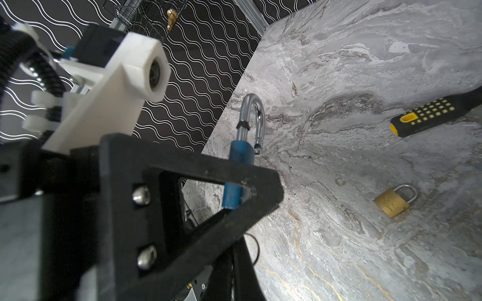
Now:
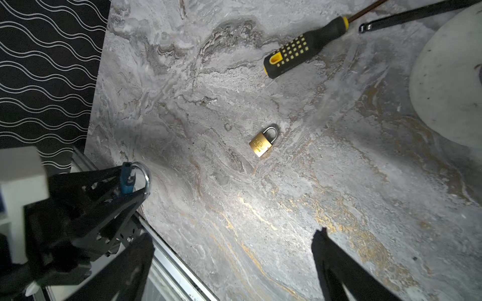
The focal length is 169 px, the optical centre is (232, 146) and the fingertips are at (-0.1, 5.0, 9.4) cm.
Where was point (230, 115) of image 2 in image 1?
[342, 170]
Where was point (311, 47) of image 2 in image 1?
[459, 107]
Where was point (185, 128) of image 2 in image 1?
[286, 179]
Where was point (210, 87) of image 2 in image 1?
[319, 145]
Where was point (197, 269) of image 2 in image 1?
out of view
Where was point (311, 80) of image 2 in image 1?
[460, 140]
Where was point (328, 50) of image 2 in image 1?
[479, 112]
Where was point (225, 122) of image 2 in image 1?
[336, 176]
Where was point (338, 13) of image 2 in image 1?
out of view
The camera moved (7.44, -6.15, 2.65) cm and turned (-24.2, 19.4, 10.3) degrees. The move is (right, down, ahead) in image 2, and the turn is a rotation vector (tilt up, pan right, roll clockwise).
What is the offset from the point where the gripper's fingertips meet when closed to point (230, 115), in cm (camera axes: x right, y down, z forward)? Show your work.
In image 1: (342, 170)
Lens distortion: small
Corrected for the turn = (342, 170) rotated by (24.2, -19.4, -10.3) degrees = (272, 85)
Parallax in x = 272 - 230 = 42 px
Pixels from centre = 272 - 232 = 40 px
Depth = (focal length * move right - pixels from centre * move ahead) / parallax = (169 * 7.44 - 40 * 2.65) / 42 = (1257.36 - 106) / 42 = 1151.36 / 42 = 27.4 cm
Right of the camera ~ -0.5 cm
Down from the camera ~ -4.7 cm
From the fingertips = (right, down, depth) - fingertips = (-0.5, -4.7, 27.4) - (-0.1, 5.0, 9.4) = (-0.4, -9.7, 18.0) cm
Between the fingers? no
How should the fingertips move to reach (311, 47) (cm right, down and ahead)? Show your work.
In image 1: (459, 107)
Lens distortion: small
Corrected for the turn = (459, 107) rotated by (24.2, -19.4, -10.3) degrees = (361, 13)
Parallax in x = 361 - 311 = 50 px
Pixels from centre = 361 - 232 = 129 px
Depth = (focal length * move right - pixels from centre * move ahead) / parallax = (169 * 7.44 - 129 * 2.65) / 50 = (1257.36 - 341.85) / 50 = 915.51 / 50 = 18.3 cm
Right of the camera ~ 8.7 cm
Down from the camera ~ -10.1 cm
From the fingertips = (right, down, depth) - fingertips = (8.7, -10.1, 18.3) - (-0.1, 5.0, 9.4) = (8.8, -15.1, 8.9) cm
Between the fingers? no
